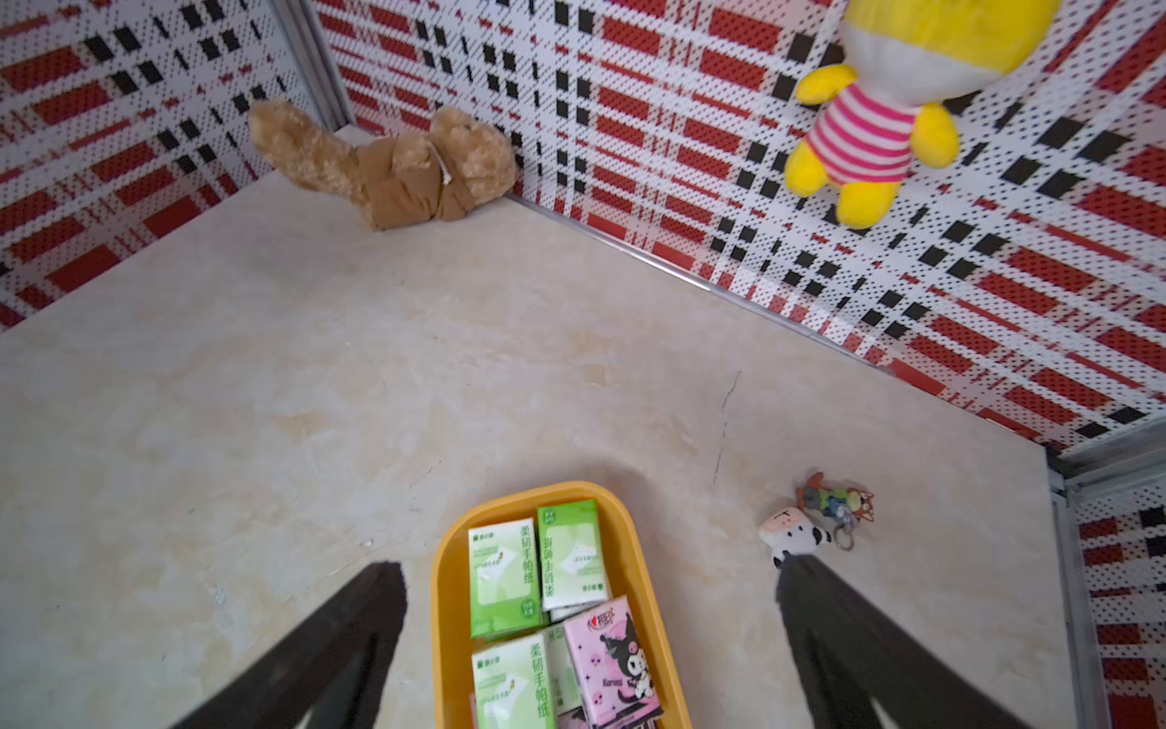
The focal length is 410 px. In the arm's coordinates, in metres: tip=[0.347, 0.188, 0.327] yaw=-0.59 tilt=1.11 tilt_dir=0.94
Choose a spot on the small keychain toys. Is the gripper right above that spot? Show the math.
Small keychain toys: pixel (797, 531)
Spot straight below the gripper: (555, 661)
Error right in the picture: about 0.226 m
Error up in the picture: about 0.099 m
Picture right, in the arm's axes = (cos(yaw), sin(yaw)) = (cos(-0.59), sin(-0.59)) = (0.831, -0.556)
Picture up, in the arm's axes = (-sin(yaw), cos(yaw)) = (0.556, 0.831)
Move = error right * picture right + error up * picture up = 0.226 * (0.831, -0.556) + 0.099 * (0.556, 0.831) = (0.243, -0.043) m
New position = tip + move = (0.347, 0.188) + (0.243, -0.043) = (0.590, 0.145) m
Length of the move = sqrt(0.243^2 + (-0.043)^2) = 0.247 m
Lined up (within 0.02 m)? 0.247 >= 0.02, so no
